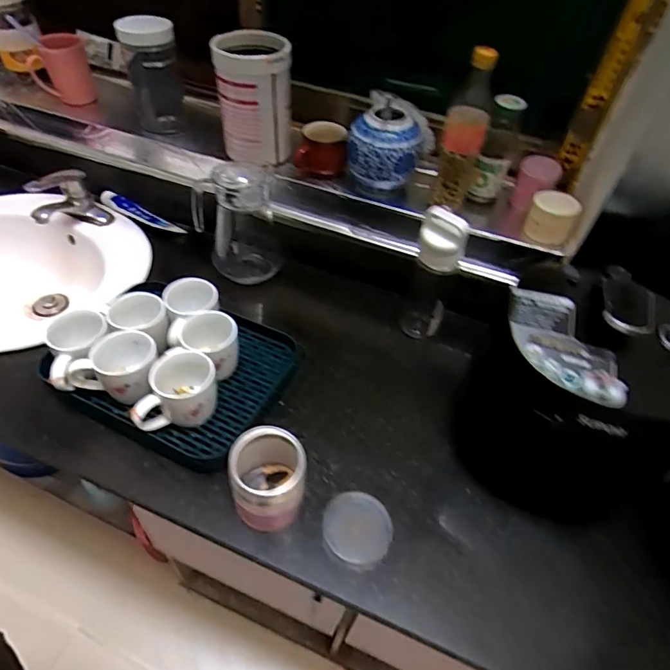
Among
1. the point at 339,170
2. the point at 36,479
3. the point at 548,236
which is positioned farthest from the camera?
the point at 36,479

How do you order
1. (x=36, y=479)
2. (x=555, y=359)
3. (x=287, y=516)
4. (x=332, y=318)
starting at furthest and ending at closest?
(x=36, y=479) > (x=332, y=318) > (x=287, y=516) > (x=555, y=359)

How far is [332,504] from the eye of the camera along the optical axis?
568 millimetres

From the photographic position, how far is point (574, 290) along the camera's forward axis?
1.853ft

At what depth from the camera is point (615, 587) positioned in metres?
0.53

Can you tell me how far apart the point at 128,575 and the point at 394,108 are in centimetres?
119.4

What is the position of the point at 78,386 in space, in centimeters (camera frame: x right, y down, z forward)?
(-35.3, 7.1, 61.4)

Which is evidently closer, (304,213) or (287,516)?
(287,516)

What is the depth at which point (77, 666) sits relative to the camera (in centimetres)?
95.5

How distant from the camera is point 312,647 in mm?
1025

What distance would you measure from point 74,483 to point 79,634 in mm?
391

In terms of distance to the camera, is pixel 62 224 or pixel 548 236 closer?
pixel 548 236

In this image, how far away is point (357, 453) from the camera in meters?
0.64

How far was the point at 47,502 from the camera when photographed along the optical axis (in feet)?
3.98

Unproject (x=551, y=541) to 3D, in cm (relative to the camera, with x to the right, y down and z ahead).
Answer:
(27.7, 26.4, 57.0)

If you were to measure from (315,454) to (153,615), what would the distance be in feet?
2.53

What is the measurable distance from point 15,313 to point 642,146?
1.12 metres

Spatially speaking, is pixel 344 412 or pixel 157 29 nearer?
pixel 344 412

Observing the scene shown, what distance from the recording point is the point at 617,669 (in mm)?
472

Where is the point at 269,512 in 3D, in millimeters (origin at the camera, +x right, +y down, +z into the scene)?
(-75, 201, 507)

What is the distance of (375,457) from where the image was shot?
635 mm

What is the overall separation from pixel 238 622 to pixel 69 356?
0.82 m

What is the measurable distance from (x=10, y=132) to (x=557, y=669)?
1338mm
